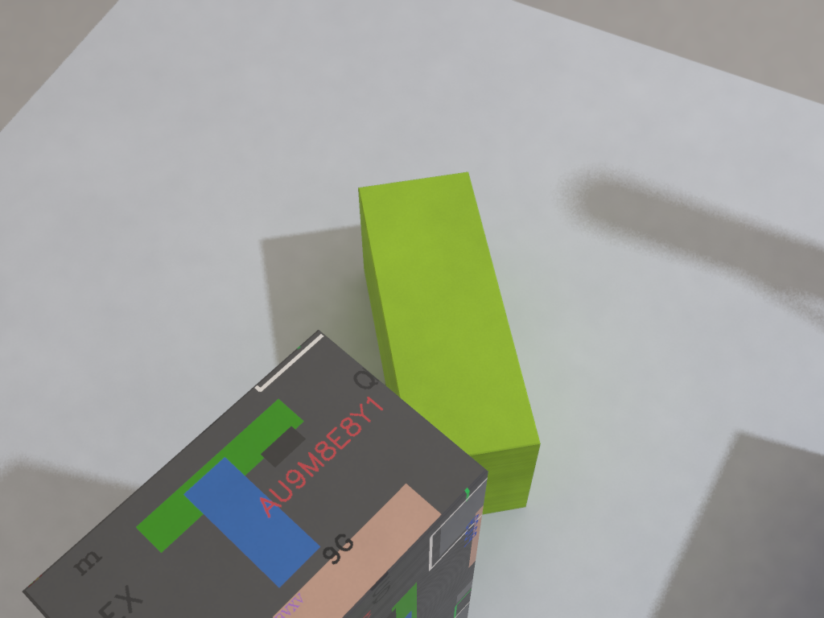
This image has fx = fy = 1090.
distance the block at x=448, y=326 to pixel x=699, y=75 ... 9.5 in.
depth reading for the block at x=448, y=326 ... 16.4 in.
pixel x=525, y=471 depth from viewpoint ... 16.1 in.
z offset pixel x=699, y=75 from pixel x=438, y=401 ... 6.6 in.
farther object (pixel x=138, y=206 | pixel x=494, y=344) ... Pixel x=138, y=206.
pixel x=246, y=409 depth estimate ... 11.2 in.
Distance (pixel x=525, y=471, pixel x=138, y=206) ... 9.3 in.
